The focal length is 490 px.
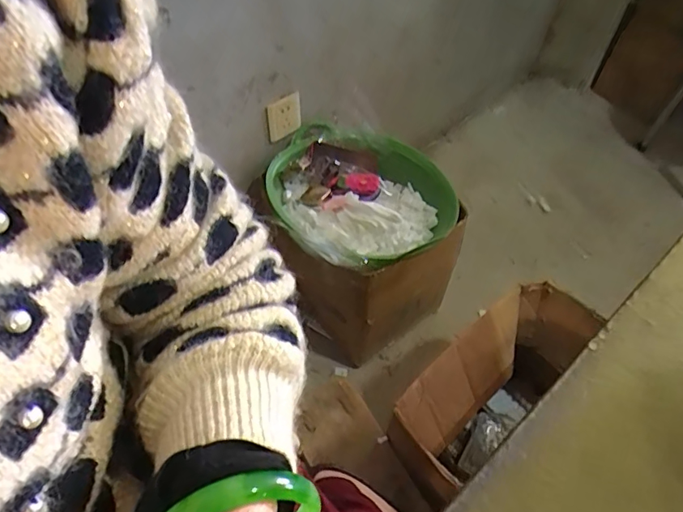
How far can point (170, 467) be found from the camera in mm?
204

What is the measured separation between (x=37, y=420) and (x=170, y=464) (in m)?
0.055

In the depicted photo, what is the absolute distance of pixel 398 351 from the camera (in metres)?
1.173

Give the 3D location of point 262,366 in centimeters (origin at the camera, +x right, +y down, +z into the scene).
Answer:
(-4.2, 5.8, 25.7)

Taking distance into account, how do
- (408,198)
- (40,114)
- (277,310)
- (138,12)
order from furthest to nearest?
(408,198), (277,310), (138,12), (40,114)

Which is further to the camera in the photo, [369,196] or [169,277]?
[369,196]

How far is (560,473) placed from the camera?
0.290m

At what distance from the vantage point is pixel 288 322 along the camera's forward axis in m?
0.290

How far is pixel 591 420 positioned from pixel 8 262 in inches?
12.92

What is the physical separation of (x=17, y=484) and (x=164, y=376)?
0.264 feet

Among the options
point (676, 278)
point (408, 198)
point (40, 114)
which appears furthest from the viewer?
point (408, 198)

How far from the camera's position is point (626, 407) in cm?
31.9

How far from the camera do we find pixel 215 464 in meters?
0.200

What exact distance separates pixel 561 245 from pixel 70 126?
4.422ft

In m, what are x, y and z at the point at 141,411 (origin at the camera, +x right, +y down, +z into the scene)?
(-0.105, 0.082, 0.256)

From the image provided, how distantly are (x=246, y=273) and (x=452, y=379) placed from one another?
0.602m

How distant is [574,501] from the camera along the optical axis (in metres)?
0.280

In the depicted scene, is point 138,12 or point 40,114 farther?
point 138,12

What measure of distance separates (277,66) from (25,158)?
0.872 m

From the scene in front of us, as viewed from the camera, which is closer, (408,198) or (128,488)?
(128,488)

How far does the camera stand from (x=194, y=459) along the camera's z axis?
0.665ft

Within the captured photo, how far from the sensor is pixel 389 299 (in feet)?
3.228

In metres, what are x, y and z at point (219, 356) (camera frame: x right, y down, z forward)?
(-0.062, 0.051, 0.249)
